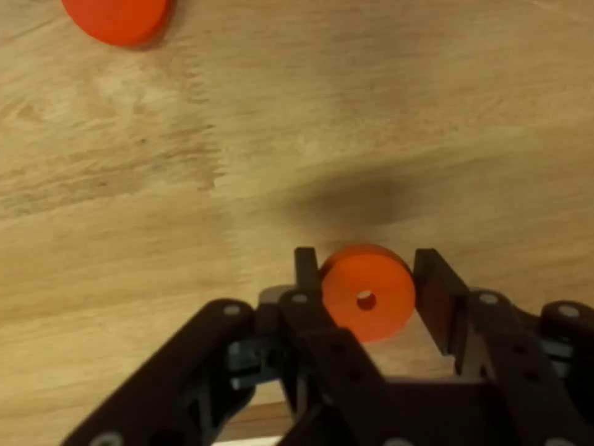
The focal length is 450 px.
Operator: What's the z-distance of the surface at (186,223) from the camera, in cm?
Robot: Roughly 18.6 cm.
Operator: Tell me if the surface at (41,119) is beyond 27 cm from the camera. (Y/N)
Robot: N
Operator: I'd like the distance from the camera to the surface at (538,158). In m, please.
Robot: It's about 0.189 m away.
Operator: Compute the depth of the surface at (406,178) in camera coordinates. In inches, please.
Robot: About 7.4 in.
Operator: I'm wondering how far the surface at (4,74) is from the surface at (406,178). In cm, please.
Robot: About 15.7 cm apart.
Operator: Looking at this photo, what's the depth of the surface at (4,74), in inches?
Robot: The camera is 6.4 in from the surface at (4,74).
